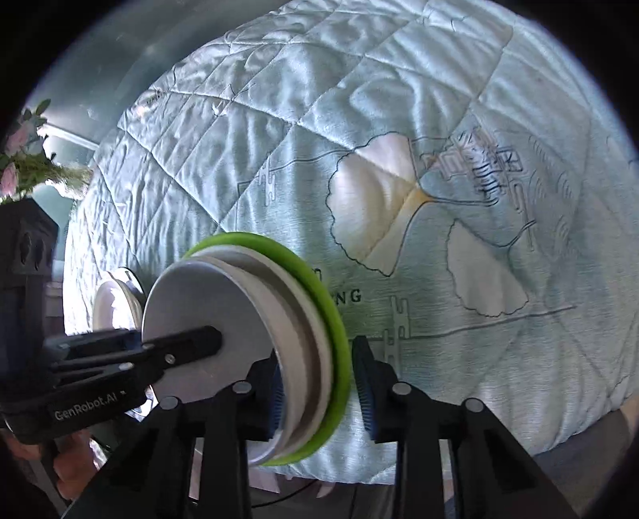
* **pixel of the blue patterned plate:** Blue patterned plate not found.
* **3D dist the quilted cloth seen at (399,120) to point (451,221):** 79 millimetres.
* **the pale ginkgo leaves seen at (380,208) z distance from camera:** 138 millimetres.
